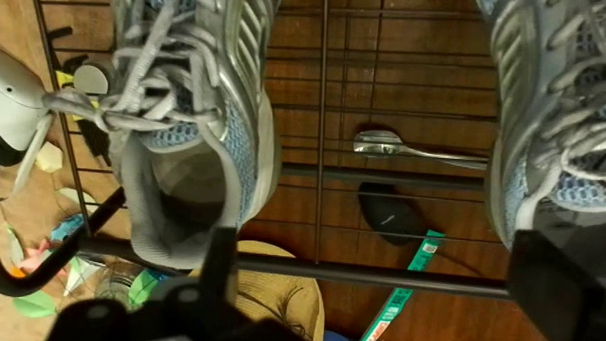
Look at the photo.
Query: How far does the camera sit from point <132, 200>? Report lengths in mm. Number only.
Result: 280
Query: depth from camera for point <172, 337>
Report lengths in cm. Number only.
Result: 11
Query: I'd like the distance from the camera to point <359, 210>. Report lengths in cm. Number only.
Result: 72
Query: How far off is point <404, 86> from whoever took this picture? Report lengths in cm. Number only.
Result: 63
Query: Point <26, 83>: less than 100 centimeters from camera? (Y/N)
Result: Y
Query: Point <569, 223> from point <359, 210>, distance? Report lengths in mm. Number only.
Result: 491
